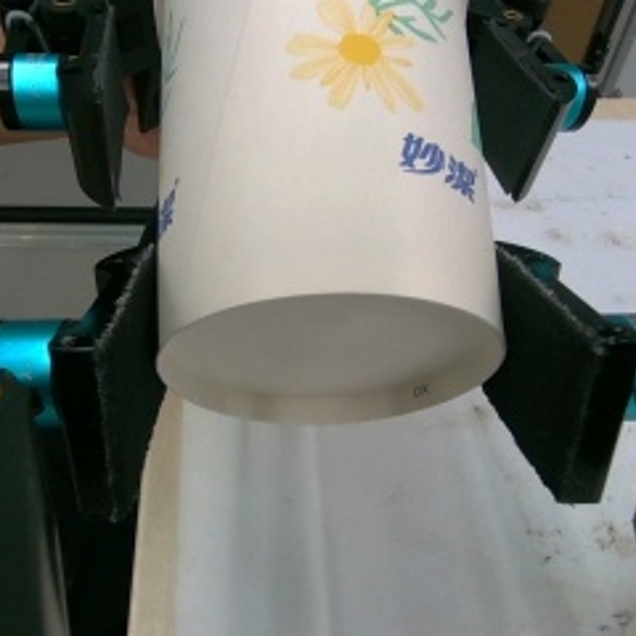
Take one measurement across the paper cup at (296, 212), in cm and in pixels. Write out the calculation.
Actual span: about 5.2 cm
Edges: (160, 212), (486, 212)
Span in pixels = 486 - 160 = 326 px
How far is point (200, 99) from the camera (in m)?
0.089
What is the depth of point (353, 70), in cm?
8.3
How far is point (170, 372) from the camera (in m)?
0.096
